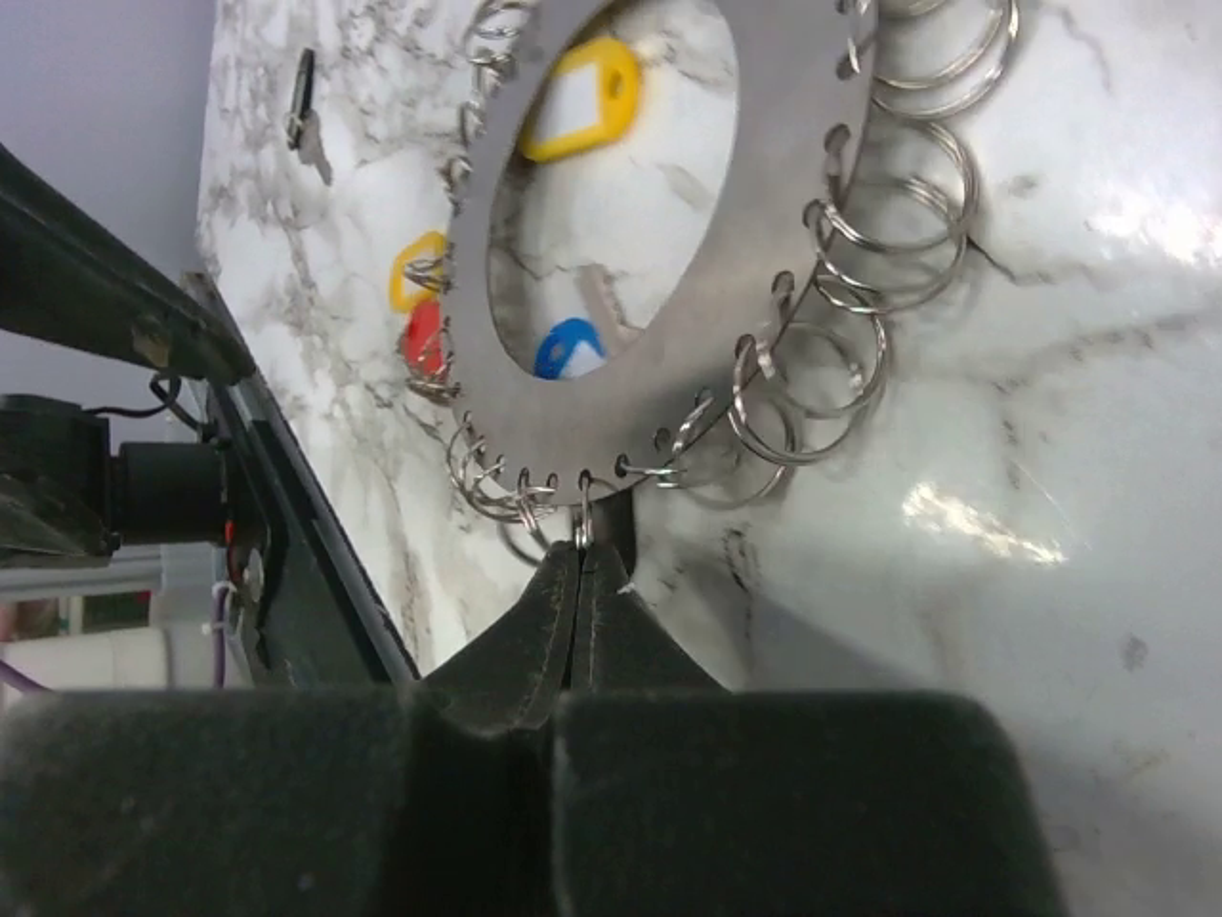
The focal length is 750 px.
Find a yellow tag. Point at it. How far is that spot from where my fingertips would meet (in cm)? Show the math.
Where the fingertips would meet: pixel (585, 562), depth ≈ 14.9 cm
Yellow tag: pixel (592, 94), depth ≈ 17.8 cm
Forward = object depth - fingertip depth = 17.8 - 14.9 = 2.9 cm
Right of the fingertips ≈ 0.1 cm
Down from the fingertips ≈ -10.8 cm
Straight-line distance = sqrt(forward^2 + right^2 + down^2) = sqrt(2.9^2 + 0.1^2 + (-10.8)^2) = 11.2 cm
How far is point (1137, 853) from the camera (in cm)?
9.4
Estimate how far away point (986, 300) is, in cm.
10.9
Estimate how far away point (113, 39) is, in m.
0.553
